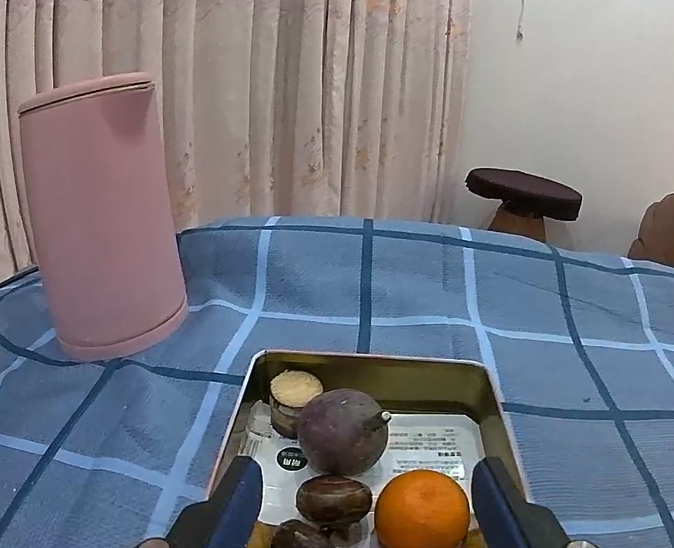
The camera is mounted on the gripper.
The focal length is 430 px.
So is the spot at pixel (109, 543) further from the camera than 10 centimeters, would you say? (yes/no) yes
